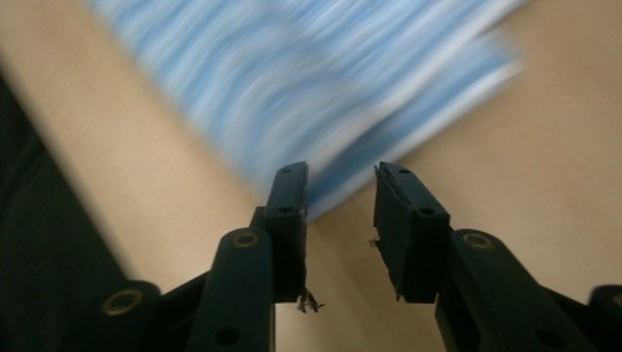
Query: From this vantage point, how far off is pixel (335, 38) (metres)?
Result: 0.167
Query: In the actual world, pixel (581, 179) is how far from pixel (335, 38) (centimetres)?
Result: 14.1
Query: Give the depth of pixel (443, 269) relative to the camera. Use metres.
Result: 0.076
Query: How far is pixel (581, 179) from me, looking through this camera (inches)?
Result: 6.1
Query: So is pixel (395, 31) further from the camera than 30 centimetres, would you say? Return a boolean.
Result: False
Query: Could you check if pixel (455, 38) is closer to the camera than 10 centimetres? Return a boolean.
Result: False
